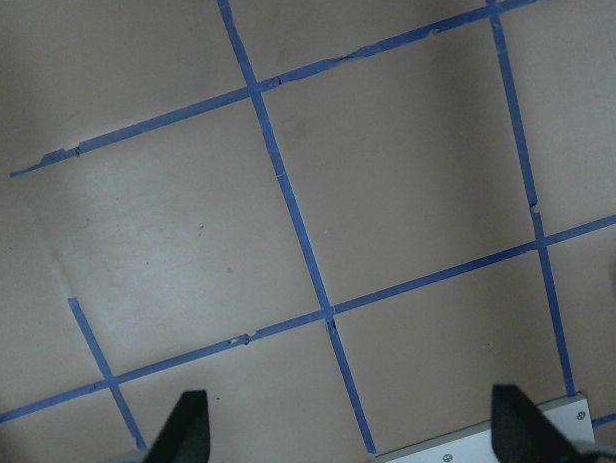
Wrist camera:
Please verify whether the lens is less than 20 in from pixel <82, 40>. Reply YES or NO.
YES

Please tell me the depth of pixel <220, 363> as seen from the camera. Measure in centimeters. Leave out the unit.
50.5

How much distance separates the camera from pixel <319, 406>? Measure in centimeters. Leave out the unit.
52.3

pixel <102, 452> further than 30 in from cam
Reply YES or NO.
NO

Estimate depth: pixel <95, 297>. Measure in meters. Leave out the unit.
0.482

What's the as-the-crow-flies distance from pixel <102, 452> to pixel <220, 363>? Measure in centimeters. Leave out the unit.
17.3

